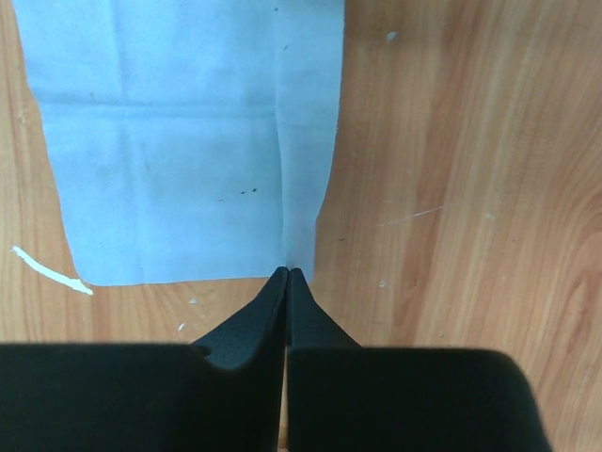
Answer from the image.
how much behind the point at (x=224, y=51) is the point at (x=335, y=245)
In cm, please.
3 centimeters

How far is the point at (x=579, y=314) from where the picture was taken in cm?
21 centimeters

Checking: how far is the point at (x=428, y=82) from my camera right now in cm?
16 centimeters

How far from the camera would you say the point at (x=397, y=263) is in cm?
18 centimeters

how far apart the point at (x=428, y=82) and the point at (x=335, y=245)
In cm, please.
8 centimeters

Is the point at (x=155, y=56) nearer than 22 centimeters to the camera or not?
Yes

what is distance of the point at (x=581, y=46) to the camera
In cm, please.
16 centimeters

